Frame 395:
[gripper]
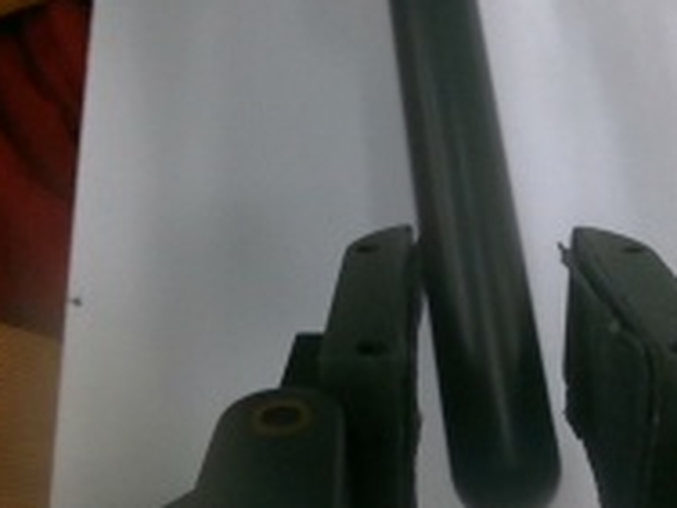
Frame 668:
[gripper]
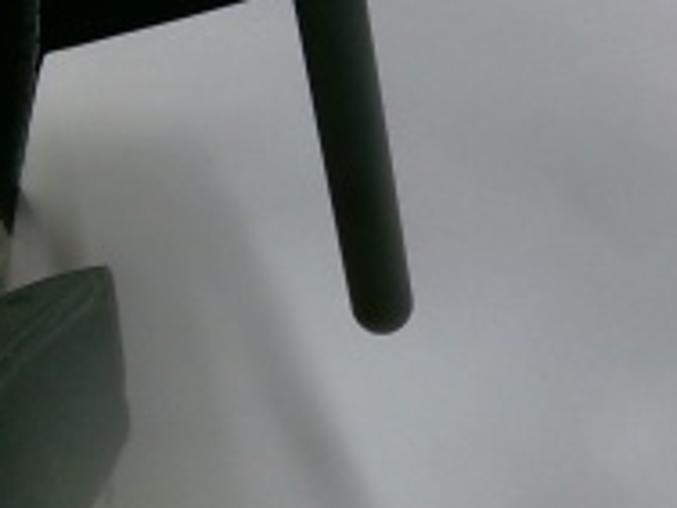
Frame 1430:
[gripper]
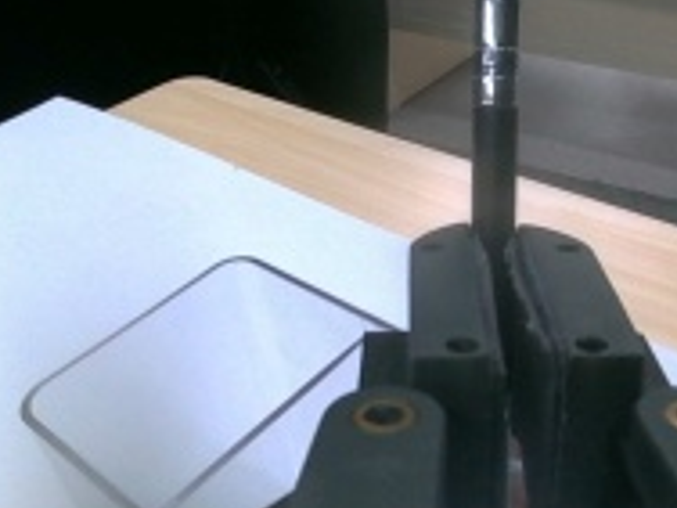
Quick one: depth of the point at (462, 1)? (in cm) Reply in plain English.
About 156.6 cm.
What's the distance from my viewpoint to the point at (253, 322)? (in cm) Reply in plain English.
19.8 cm from the camera.
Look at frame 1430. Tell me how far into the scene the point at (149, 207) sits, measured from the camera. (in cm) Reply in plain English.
I'd say 41.5 cm.
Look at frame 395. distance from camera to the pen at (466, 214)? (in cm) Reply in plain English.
It's about 8.6 cm away.
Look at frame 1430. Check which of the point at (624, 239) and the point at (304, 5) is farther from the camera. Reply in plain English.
The point at (304, 5) sits farther back.
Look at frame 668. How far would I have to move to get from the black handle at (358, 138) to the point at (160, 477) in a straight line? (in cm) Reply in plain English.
Just about 13.5 cm.
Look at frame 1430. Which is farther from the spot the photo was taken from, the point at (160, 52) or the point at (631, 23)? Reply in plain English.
That would be the point at (631, 23).
